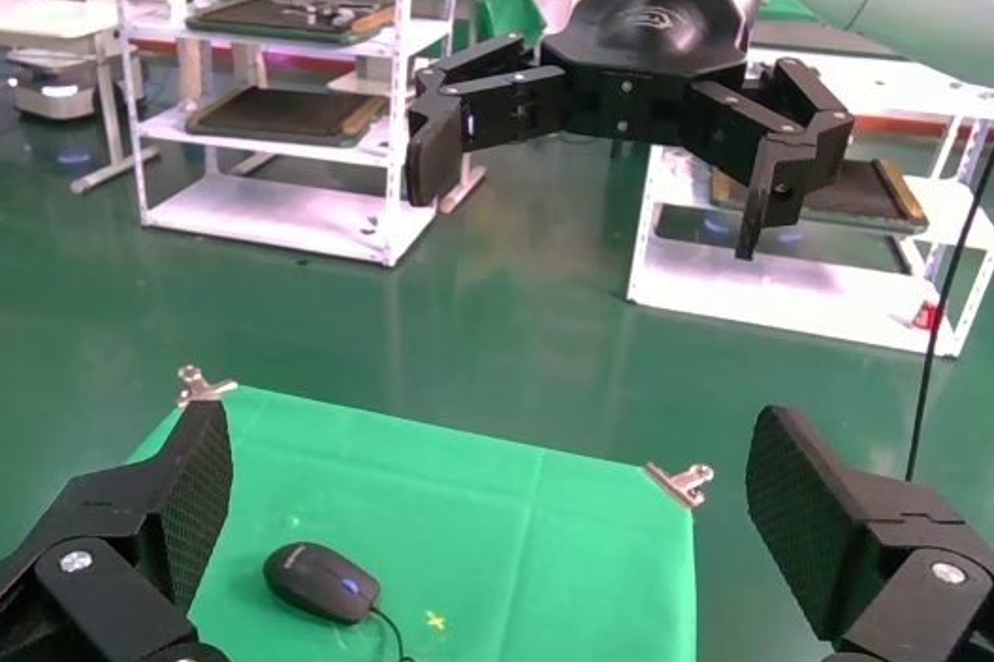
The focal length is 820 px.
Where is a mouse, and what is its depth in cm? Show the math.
Position in the image: (317, 580)
Edges: (267, 557), (374, 605)
Span in the image = sqrt((374 - 267)^2 + (605 - 557)^2) = 117 px
Physical span: about 9.9 cm
Depth = focal length * physical span / span in the image = 820 * 9.9 / 117 = 69.4 cm
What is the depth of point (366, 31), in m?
2.25
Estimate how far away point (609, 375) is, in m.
2.15
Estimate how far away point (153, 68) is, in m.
3.80
